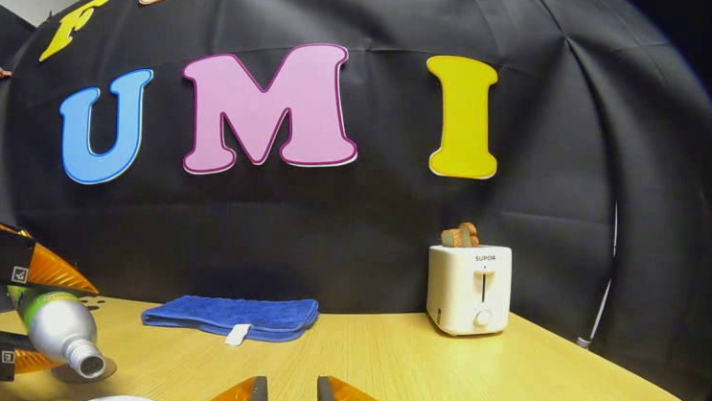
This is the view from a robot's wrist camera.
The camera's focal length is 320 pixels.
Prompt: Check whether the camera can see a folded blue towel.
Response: yes

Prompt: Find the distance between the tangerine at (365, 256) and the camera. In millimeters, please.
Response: tangerine not visible

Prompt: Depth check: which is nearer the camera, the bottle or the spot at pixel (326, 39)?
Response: the bottle

